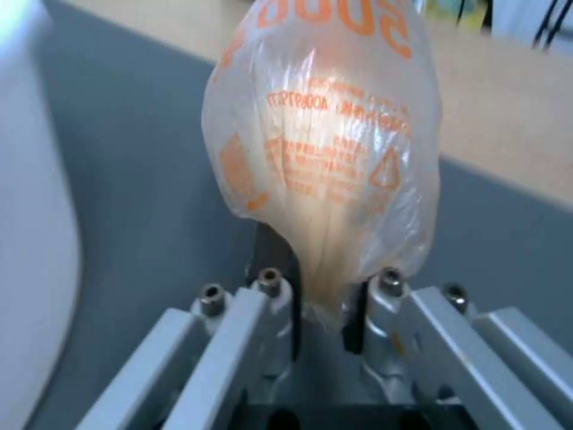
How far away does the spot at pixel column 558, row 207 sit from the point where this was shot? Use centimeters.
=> Roughly 21.4 centimetres from the viewpoint.
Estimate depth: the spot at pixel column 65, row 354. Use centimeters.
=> 13.0 centimetres, roughly.
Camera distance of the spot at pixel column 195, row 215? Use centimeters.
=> Around 18.0 centimetres.
